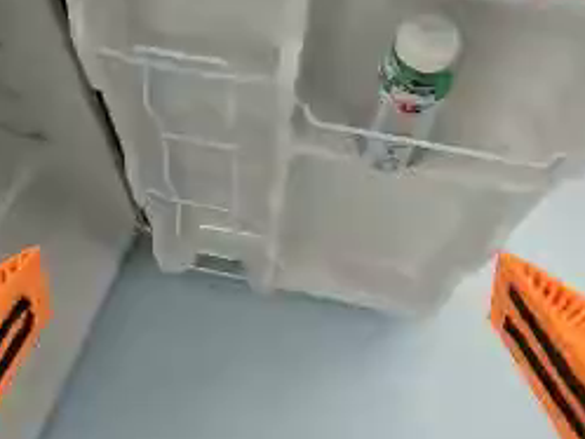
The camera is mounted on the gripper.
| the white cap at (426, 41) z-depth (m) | 0.36 |
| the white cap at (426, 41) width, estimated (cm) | 4 |
